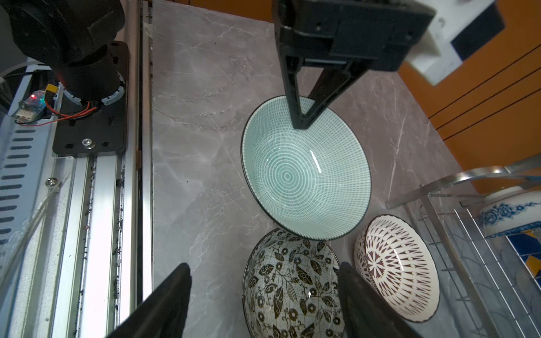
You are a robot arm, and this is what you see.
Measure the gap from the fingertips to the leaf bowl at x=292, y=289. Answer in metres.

About 0.172 m from the leaf bowl at x=292, y=289.

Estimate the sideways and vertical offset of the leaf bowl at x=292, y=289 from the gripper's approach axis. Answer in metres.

It's 0.034 m right and 0.147 m down.

